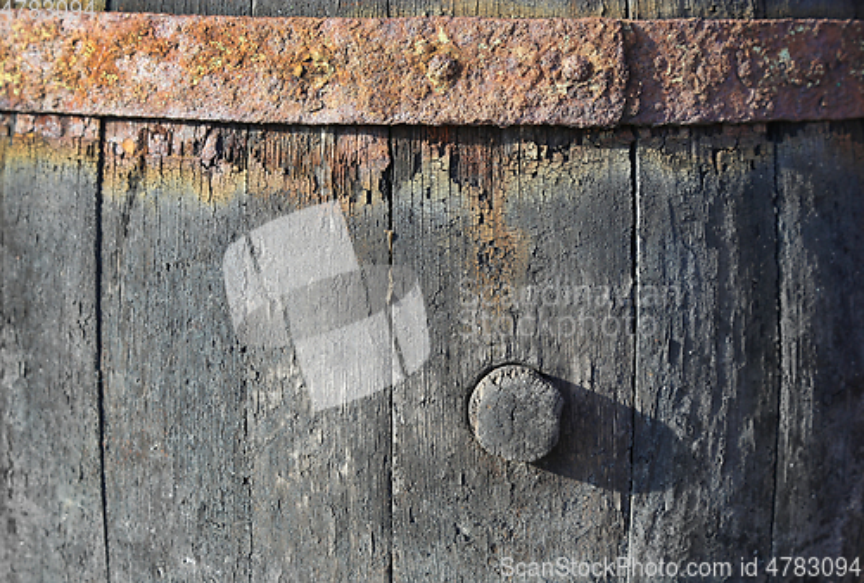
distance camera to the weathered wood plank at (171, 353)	41.0cm
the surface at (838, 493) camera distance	43.1cm
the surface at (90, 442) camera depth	41.9cm
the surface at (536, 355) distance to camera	40.7cm
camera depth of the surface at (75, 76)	39.0cm
